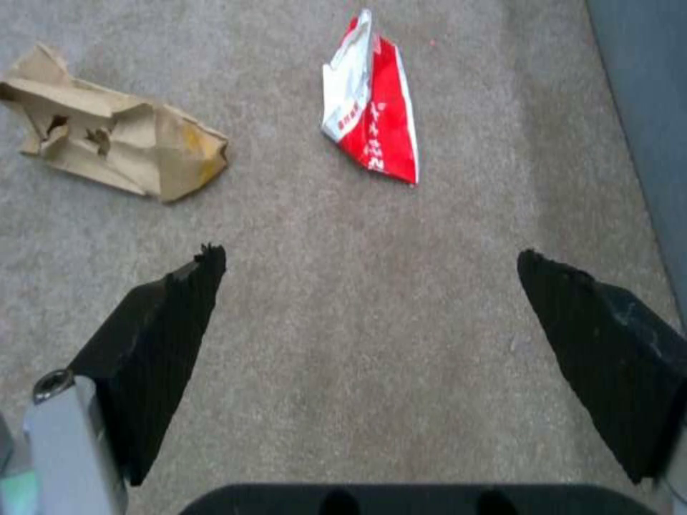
What depth does the camera see the point at [448, 198] at? Round it.
The camera is 36 cm from the point at [448, 198].
Between the point at [563, 214] and the point at [101, 148], what's closest to the camera?
That would be the point at [101, 148].
I want the one farther from the camera, the point at [360, 152] or the point at [305, 317].
I'd go with the point at [360, 152].
Would the crumpled brown paper bag at pixel [114, 140] be more than 50 cm from the camera in this shot?
Nope
What distance separates the point at [152, 360] from the camera? Round it.
I'd say 8 cm.
